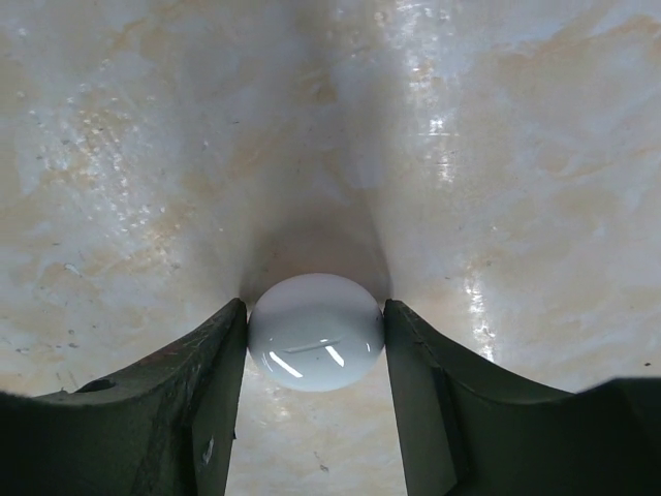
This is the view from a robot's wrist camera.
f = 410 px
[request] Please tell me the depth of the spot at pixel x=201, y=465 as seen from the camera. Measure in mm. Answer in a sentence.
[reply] The depth is 88 millimetres.
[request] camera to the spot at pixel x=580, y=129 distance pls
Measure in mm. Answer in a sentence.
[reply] The spot at pixel x=580, y=129 sits about 119 millimetres away.
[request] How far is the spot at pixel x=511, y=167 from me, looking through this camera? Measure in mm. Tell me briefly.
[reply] Approximately 125 millimetres.
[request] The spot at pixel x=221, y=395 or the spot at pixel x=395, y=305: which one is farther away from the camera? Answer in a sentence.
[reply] The more distant is the spot at pixel x=395, y=305.
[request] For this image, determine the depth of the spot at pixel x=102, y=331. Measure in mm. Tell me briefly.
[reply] 155 millimetres from the camera.
